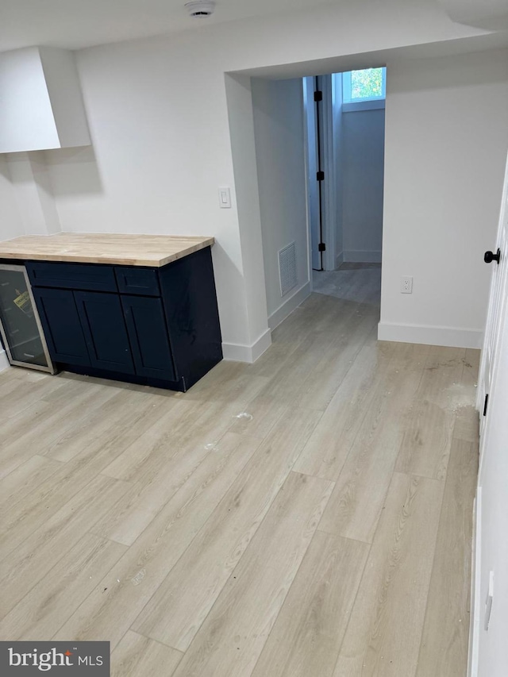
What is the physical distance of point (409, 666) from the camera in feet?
4.63

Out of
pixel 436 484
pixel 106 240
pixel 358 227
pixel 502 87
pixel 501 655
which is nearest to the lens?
pixel 501 655

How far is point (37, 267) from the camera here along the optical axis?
3049 millimetres

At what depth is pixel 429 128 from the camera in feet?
9.51

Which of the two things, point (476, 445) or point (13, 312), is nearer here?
point (476, 445)

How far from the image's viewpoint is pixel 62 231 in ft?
11.8

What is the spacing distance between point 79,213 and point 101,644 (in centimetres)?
283

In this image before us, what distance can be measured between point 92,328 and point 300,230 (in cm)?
205

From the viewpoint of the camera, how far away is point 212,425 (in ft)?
8.69

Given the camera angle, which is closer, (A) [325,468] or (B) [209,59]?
(A) [325,468]

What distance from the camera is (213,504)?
2.09 metres

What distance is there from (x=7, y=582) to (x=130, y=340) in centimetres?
148

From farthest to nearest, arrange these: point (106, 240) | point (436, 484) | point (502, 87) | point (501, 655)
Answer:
point (106, 240)
point (502, 87)
point (436, 484)
point (501, 655)

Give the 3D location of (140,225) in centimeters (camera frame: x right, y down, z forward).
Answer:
(-79, -78, 330)

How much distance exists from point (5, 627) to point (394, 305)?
2809 millimetres

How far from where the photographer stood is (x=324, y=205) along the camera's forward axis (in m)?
5.06

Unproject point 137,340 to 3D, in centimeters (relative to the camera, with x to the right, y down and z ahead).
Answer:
(-71, 1, 293)

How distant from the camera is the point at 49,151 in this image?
3.41 meters

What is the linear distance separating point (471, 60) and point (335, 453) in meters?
2.30

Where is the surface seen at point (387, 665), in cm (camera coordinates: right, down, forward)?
(40, 97, 142)

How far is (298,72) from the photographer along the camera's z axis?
2908 mm

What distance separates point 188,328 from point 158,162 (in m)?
1.09

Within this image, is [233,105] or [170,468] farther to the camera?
[233,105]
